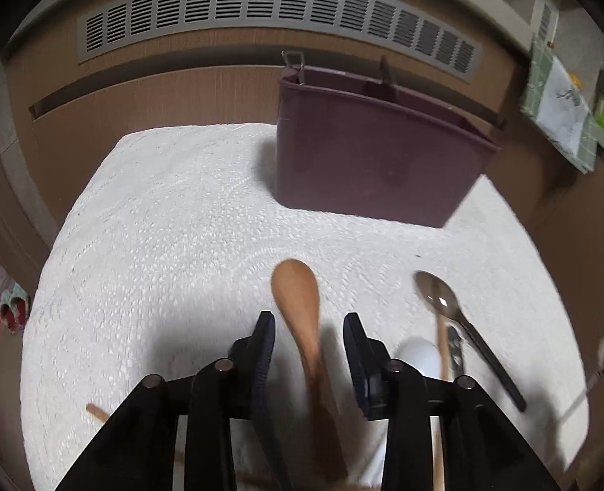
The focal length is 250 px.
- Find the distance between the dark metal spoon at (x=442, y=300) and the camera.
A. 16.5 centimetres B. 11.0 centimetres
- A
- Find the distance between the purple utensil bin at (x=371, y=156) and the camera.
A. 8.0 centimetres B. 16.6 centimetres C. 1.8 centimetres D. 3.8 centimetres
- B
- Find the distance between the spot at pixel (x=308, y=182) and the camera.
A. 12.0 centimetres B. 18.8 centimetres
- B
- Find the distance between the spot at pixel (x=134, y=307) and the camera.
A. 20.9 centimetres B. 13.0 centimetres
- B
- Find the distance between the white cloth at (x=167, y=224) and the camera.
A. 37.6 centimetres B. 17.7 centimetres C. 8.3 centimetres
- B
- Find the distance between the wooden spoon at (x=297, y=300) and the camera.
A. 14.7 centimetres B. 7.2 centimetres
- A
